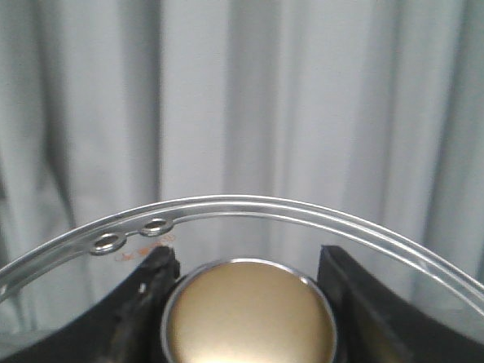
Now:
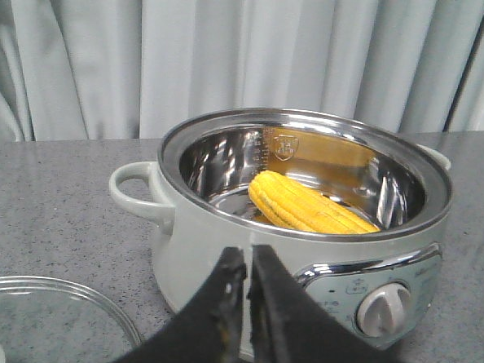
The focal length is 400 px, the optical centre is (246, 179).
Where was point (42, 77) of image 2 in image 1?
hidden
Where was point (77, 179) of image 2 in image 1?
out of view
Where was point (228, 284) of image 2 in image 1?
on the gripper
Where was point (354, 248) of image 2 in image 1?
out of view
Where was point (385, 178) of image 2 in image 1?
out of view
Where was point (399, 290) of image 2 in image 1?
out of view
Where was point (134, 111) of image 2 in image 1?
hidden
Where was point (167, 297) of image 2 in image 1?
out of view
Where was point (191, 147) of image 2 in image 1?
out of view
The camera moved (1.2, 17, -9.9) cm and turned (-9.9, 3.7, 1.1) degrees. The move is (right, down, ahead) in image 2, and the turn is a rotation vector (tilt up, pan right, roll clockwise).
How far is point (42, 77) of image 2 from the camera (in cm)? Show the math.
Same point in image 1: hidden, so can't triangulate
Depth by eye: about 59.5 cm
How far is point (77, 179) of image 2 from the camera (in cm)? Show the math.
Same point in image 1: out of view, so can't triangulate
Depth by eye: about 55.7 cm
